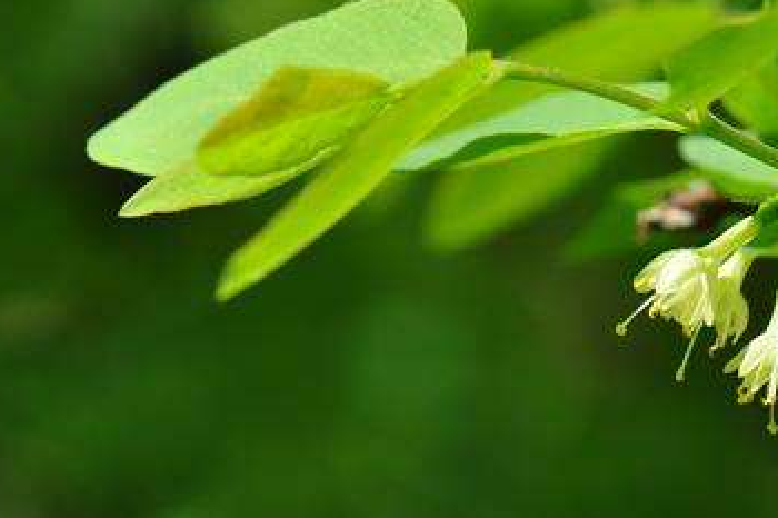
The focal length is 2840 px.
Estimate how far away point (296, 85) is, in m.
0.252
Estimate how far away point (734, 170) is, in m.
0.294
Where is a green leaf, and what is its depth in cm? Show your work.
Position in the image: (301, 43)
Edges: (87, 150), (456, 12)
Size in the image = sqrt((456 - 87)**2 + (150 - 12)**2) = 394 px
True size ~ 3.7 cm
Distance = focal length * true size / size in the image = 2840 * 3.7 / 394 = 26.7 cm
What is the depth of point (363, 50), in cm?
26.6
